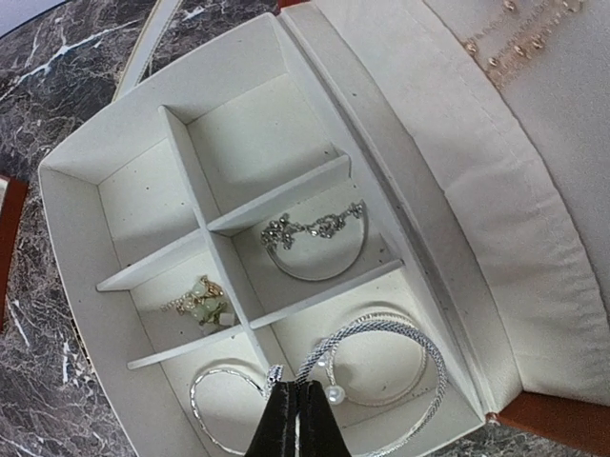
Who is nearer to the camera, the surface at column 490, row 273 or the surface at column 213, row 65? The surface at column 490, row 273
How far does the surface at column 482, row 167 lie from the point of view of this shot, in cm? About 9.4 cm
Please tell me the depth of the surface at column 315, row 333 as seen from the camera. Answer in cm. About 18.1 cm
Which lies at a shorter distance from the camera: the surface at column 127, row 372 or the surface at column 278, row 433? The surface at column 278, row 433
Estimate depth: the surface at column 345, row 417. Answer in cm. About 17.5 cm
